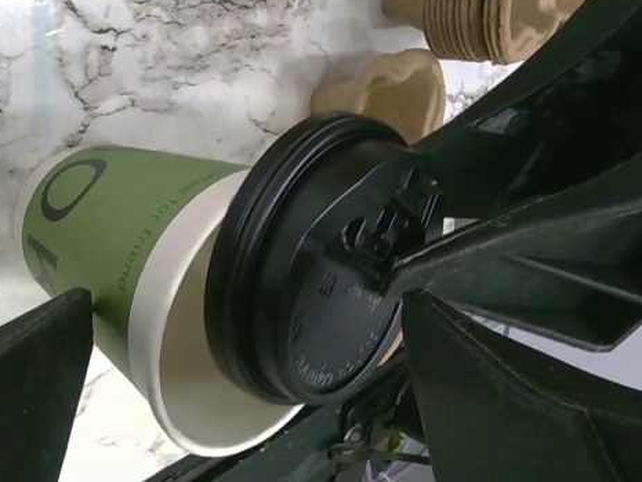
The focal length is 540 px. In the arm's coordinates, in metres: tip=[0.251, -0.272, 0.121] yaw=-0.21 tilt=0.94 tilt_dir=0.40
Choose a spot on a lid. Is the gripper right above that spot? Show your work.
Lid: pixel (308, 270)
Where the gripper would land: (247, 302)
Gap right in the image ≈ 0.002 m
Gap up in the image ≈ 0.015 m
Image right, in the arm's axes = (cos(yaw), sin(yaw)) = (cos(-0.21), sin(-0.21)) = (0.978, -0.208)
Image up, in the arm's axes = (-sin(yaw), cos(yaw)) = (0.208, 0.978)
Move = gap right × image right + gap up × image up = 0.002 × (0.978, -0.208) + 0.015 × (0.208, 0.978) = (0.005, 0.014) m
New position = tip + move = (0.251, -0.272) + (0.005, 0.014) = (0.256, -0.258) m
Length of the move = √(0.005² + 0.014²) = 0.015 m
Lined up (within 0.02 m)? 0.015 < 0.02, so yes
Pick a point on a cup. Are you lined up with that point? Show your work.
Cup: pixel (122, 235)
Where the gripper would land: (247, 302)
Gap right in the image ≈ -0.019 m
Gap up in the image ≈ 0.018 m
Image right, in the arm's axes = (cos(yaw), sin(yaw)) = (cos(-0.21), sin(-0.21)) = (0.978, -0.208)
Image up, in the arm's axes = (-sin(yaw), cos(yaw)) = (0.208, 0.978)
Move = gap right × image right + gap up × image up = -0.019 × (0.978, -0.208) + 0.018 × (0.208, 0.978) = (-0.015, 0.022) m
New position = tip + move = (0.251, -0.272) + (-0.015, 0.022) = (0.236, -0.250) m
Length of the move = √((-0.015)² + 0.022²) = 0.027 m
Lined up (within 0.02 m)? 0.027 ≥ 0.02, so no
